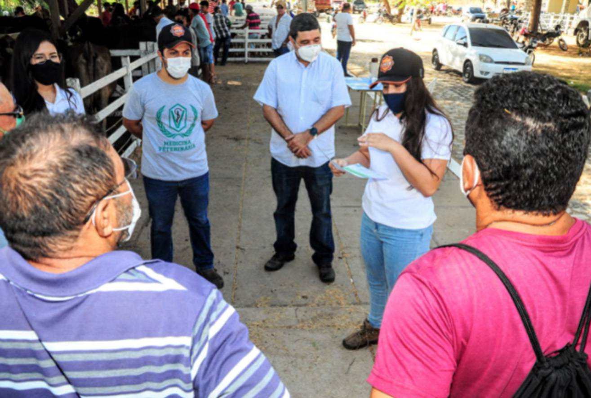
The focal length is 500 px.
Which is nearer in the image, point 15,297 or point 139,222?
point 15,297

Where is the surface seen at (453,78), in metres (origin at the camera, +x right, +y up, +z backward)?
(5.11, 3.88, -16.12)

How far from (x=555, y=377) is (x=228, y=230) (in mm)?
4327

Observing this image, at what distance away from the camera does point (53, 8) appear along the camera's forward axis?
823 cm

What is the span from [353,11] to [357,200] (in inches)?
2198

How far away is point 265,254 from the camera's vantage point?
15.8 ft

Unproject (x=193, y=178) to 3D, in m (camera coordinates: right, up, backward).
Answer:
(-0.79, 0.16, -3.87)

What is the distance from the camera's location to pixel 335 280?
438 centimetres

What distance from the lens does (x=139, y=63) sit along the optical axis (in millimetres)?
7746

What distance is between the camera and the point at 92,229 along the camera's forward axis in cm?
126

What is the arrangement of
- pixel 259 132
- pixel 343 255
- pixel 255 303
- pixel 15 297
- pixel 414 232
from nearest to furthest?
pixel 15 297 < pixel 414 232 < pixel 255 303 < pixel 343 255 < pixel 259 132

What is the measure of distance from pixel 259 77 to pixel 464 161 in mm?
13658

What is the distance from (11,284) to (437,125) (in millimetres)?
2208

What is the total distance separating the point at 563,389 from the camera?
1.18 m

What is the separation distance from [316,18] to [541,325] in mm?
3614

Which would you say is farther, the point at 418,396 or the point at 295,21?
the point at 295,21

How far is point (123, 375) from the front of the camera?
1.18 m

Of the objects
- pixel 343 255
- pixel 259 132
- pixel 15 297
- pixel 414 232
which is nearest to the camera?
pixel 15 297

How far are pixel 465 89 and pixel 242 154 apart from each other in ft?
29.9

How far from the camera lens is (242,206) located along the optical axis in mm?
5895

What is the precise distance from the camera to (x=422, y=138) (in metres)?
2.72

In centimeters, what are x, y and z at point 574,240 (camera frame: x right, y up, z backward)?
(73, -11, -132)

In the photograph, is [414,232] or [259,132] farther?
[259,132]
